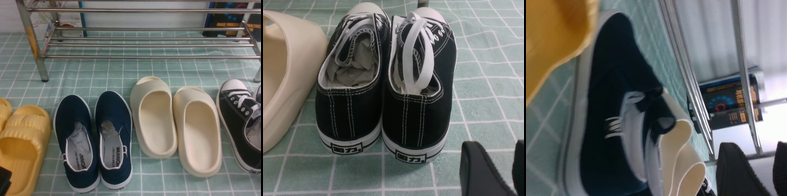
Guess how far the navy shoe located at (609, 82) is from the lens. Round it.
About 29 cm
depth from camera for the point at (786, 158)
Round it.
About 10 cm
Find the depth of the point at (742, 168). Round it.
About 9 cm
